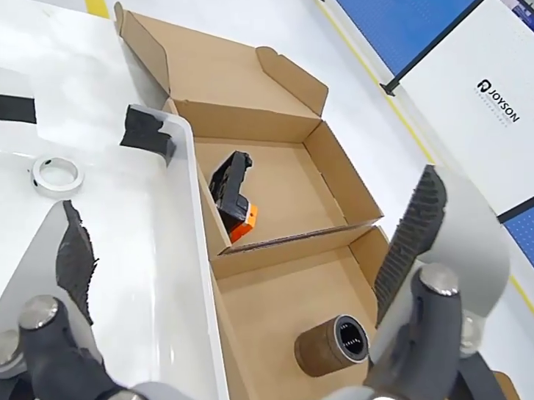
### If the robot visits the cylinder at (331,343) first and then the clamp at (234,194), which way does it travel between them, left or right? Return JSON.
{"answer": "left"}

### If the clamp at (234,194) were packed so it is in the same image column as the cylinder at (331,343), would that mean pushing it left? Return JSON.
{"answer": "no"}

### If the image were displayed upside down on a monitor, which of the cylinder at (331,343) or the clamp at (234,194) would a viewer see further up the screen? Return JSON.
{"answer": "the cylinder"}

